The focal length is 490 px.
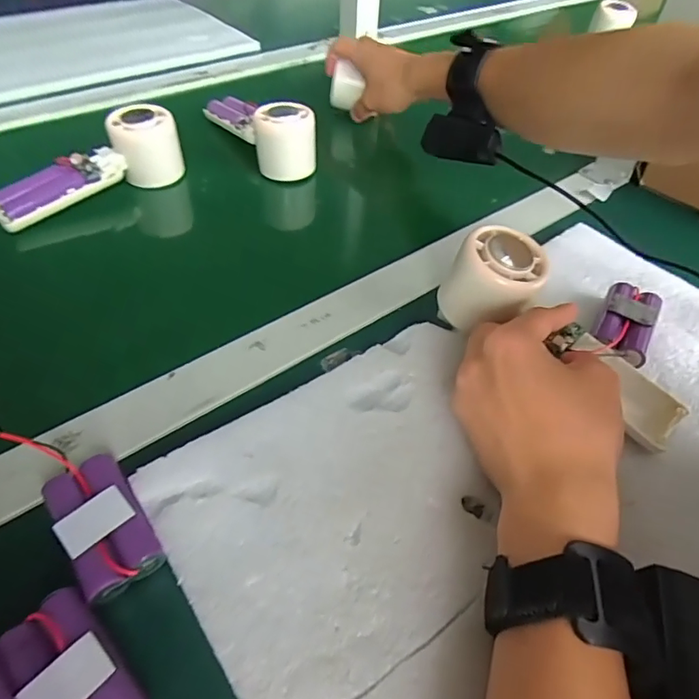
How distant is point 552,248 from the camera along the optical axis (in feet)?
1.292

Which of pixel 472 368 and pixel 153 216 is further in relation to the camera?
pixel 153 216

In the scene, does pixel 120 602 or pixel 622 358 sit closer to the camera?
pixel 120 602

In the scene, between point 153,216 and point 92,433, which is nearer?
point 92,433

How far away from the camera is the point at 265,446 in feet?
0.887

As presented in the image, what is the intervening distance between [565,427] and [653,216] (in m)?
0.358

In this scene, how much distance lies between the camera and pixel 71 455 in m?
0.271

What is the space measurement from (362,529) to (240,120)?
1.407 feet

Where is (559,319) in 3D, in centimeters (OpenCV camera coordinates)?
(12.2, -1.7, 28.6)

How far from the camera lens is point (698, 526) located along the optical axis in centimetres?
25.7

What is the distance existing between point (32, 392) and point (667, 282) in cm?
70.7

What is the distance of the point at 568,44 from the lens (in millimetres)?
345

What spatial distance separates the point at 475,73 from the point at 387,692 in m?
0.421

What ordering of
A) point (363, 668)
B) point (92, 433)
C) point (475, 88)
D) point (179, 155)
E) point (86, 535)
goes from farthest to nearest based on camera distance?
point (179, 155)
point (475, 88)
point (92, 433)
point (86, 535)
point (363, 668)

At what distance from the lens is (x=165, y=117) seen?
43.9 centimetres

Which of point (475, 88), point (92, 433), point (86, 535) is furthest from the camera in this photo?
point (475, 88)

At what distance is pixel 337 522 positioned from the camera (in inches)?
9.74

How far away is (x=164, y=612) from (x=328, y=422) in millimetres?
123

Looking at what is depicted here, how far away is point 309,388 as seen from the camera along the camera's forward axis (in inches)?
11.73

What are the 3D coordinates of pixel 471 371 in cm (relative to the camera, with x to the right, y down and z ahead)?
(6.4, 1.2, 25.6)

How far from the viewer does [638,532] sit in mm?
256

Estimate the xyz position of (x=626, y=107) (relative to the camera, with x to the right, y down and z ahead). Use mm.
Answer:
(178, -155, 316)

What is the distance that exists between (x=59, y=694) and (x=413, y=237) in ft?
1.786
